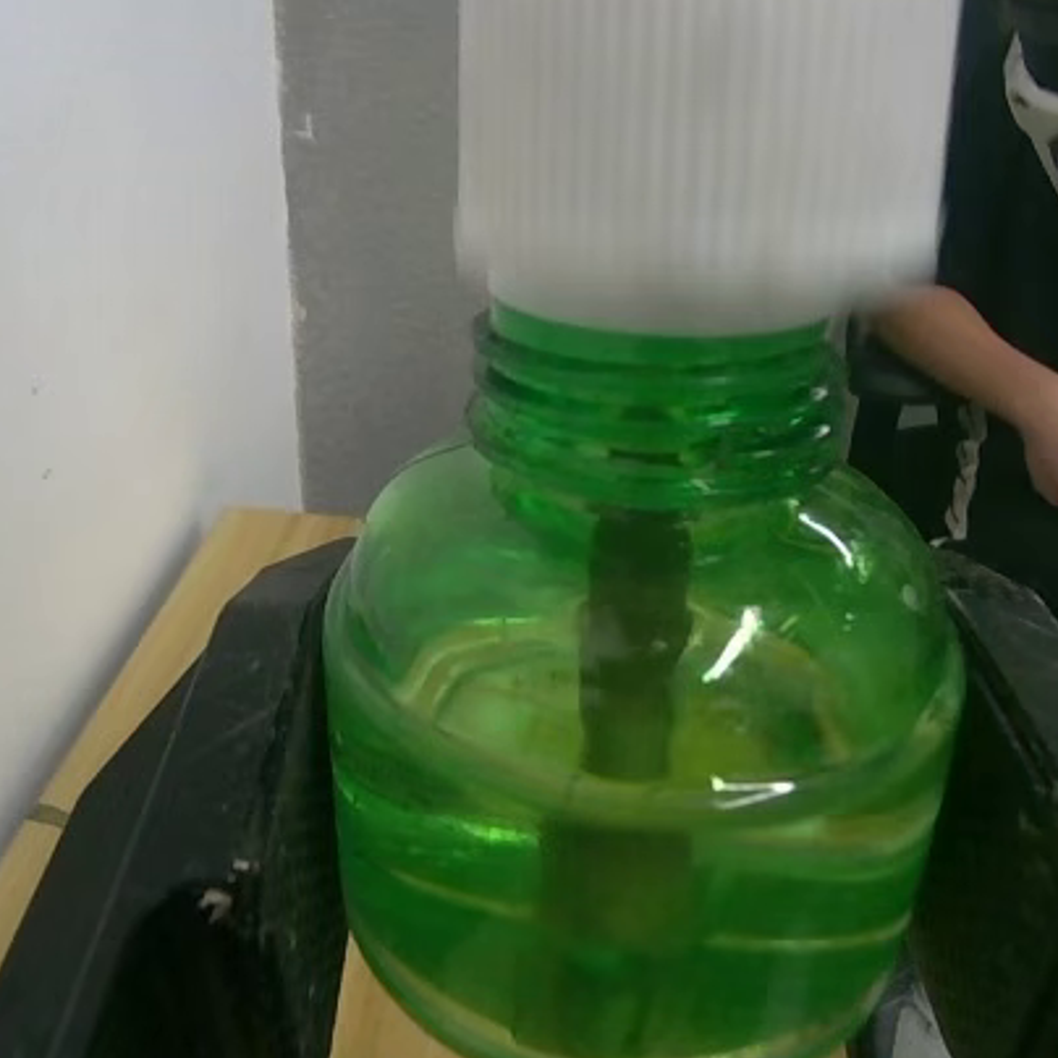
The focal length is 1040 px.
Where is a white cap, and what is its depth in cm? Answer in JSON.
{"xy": [711, 32], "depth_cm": 5.5}
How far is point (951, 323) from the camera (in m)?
0.92
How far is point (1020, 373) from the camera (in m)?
0.90
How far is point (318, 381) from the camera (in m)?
0.75
